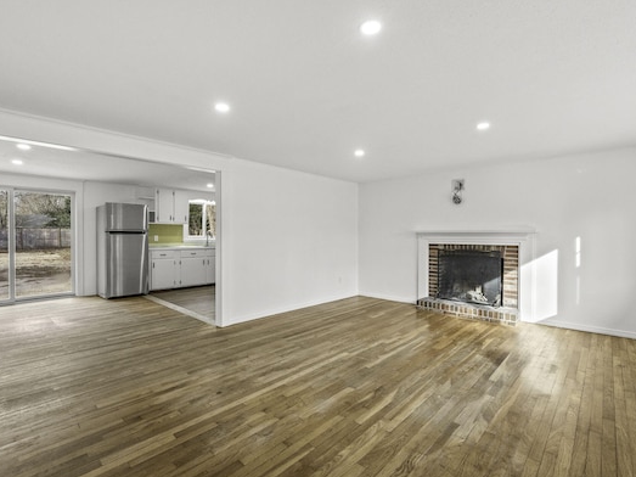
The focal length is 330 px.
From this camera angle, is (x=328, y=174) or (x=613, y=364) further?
(x=328, y=174)

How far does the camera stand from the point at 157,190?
744 centimetres

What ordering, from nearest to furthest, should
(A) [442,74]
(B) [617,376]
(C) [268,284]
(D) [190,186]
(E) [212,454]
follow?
(E) [212,454], (A) [442,74], (B) [617,376], (C) [268,284], (D) [190,186]

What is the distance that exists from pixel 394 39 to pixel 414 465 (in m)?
2.34

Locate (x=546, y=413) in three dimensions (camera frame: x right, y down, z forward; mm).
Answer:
(1599, 1220, 2331)

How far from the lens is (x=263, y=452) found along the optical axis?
189 centimetres

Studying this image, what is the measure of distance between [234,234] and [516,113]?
3.54 m

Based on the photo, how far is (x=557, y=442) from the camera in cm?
201

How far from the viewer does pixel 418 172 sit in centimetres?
556

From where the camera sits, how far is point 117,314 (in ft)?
16.9

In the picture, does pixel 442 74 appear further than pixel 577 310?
No

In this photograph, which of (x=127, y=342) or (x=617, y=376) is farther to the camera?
(x=127, y=342)

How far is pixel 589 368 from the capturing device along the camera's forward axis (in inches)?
123

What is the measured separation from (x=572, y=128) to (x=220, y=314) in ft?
14.9

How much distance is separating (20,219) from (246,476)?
22.8 ft

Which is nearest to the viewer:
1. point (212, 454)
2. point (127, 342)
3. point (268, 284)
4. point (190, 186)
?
point (212, 454)

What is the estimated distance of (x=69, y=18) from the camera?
1645 mm

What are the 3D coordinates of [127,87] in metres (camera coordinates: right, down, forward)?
(-1.40, -1.11, 2.40)

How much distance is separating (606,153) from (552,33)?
11.0ft

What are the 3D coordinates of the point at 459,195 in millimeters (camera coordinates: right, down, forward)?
(2277, -700, 5353)

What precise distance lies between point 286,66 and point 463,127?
203cm

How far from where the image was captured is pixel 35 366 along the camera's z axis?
309cm

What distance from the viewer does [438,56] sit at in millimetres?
2006
